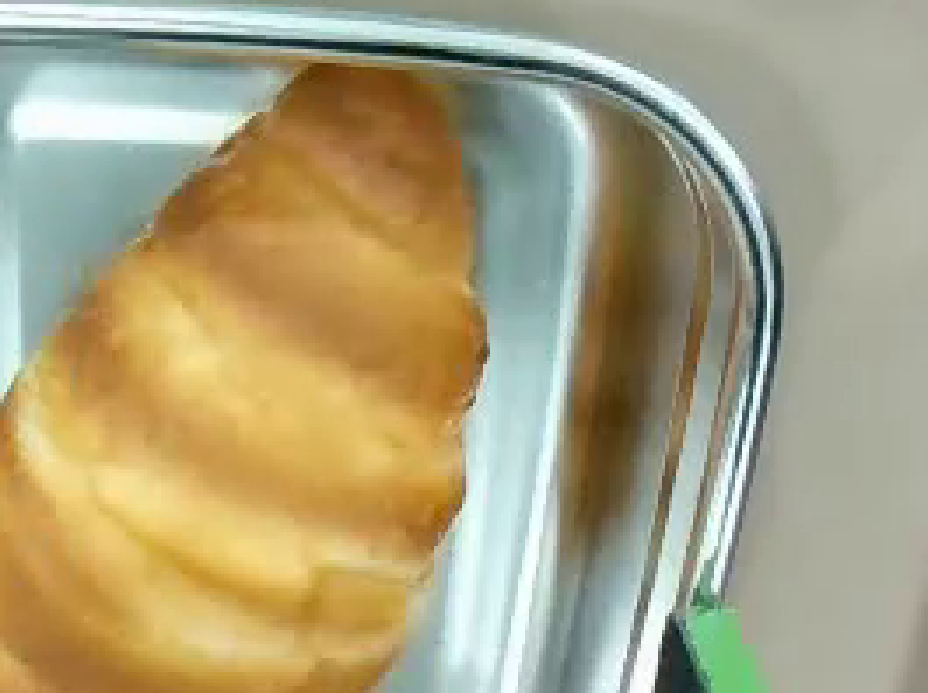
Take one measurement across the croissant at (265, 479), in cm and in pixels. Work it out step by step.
Physical span ~ 6.0 cm
Endpoints: (14, 382), (438, 547)
Span in the image = sqrt((438 - 14)**2 + (547 - 382)**2) = 455 px
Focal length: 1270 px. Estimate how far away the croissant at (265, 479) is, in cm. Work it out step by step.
Distance from the camera = focal length * physical span / span in the image = 1270 * 6.0 / 455 = 16.7 cm
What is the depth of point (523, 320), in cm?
18.7
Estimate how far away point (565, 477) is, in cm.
19.4
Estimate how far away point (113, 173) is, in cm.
18.6
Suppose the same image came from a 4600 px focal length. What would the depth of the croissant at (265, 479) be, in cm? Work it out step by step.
Distance from the camera = focal length * physical span / span in the image = 4600 * 6.0 / 455 = 60.7 cm
